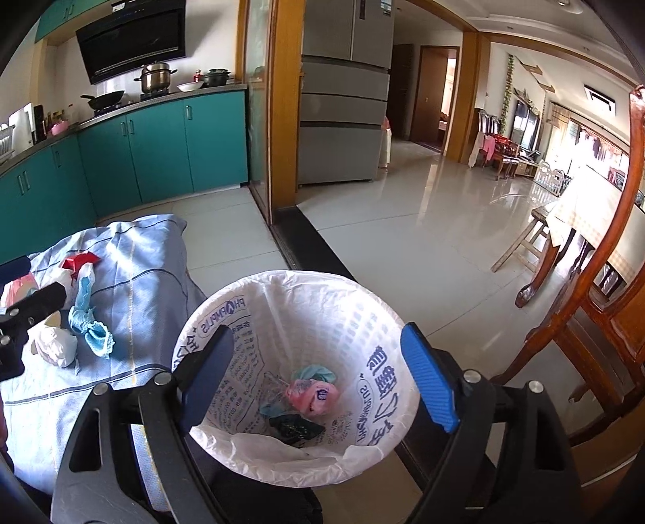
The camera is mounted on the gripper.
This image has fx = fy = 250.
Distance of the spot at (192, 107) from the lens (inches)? About 49.2 in.
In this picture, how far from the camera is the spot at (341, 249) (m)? It's 1.253 m away.
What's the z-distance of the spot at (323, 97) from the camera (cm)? The camera is 142.8 cm from the spot at (323, 97).
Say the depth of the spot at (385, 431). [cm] Its depth is about 20.1 cm.
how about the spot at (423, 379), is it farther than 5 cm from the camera yes
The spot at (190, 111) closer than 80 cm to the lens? no
